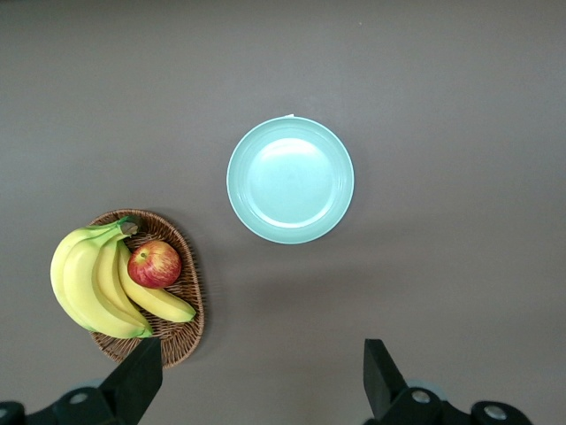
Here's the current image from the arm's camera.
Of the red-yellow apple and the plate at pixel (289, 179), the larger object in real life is the plate.
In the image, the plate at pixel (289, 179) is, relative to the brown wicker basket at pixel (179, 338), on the right.
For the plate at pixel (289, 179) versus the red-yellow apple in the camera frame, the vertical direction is up.
